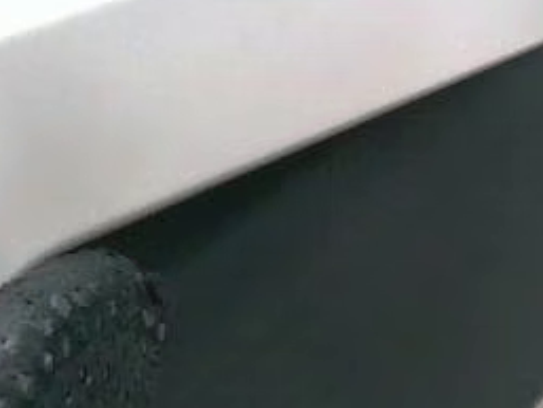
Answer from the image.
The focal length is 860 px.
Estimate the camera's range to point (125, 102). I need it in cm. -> 9.5 centimeters.
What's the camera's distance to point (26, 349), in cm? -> 7.6 centimeters from the camera.
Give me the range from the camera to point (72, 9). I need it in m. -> Roughly 0.086 meters.
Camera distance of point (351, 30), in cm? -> It's about 11.0 centimeters away.
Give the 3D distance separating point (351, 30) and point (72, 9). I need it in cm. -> Estimated: 3.8 centimeters.
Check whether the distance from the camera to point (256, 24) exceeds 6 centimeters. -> Yes
